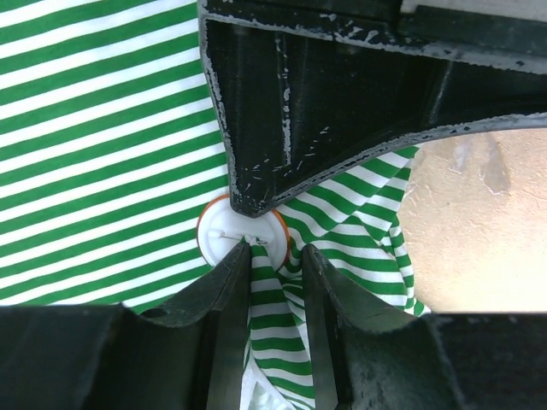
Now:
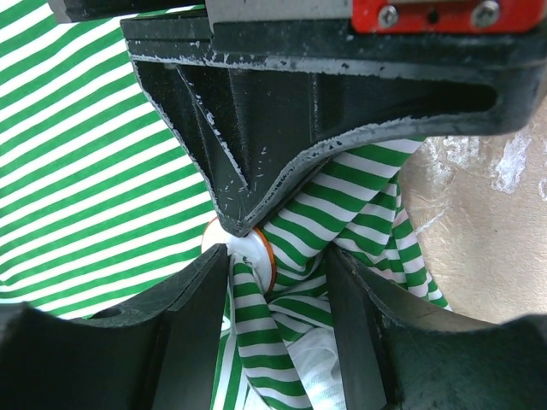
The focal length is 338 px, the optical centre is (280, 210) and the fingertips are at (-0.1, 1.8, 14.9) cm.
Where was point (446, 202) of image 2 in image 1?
[416, 180]
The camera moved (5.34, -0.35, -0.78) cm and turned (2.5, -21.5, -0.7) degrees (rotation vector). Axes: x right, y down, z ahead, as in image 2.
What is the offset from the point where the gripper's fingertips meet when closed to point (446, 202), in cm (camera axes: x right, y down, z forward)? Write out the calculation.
In image 1: (416, 180)
Lens distortion: small
Corrected for the turn = (416, 180) rotated by (-2.5, 21.5, 0.7) degrees = (599, 192)
Shift in x = 599 − 446 = 153 px
Pixels from centre = 599 − 280 = 319 px
Depth = (focal length × move right − pixels from centre × move ahead) ÷ shift = (338 × 5.34 − 319 × (-0.78)) ÷ 153 = (1804.92 − (-248.82)) ÷ 153 = 2053.74 ÷ 153 = 13.4 cm
Right of the camera = (x − centre x) × depth ÷ focal length = (446 − 280) × 13.4 ÷ 338 = 6.6 cm
Down from the camera = (y − centre y) × depth ÷ focal length = (202 − 210) × 13.4 ÷ 338 = -0.3 cm
From the fingertips = (right, down, depth) − fingertips = (6.6, -0.3, 13.4) − (-0.1, 1.8, 14.9) = (6.7, -2.1, -1.5) cm
Between the fingers? no
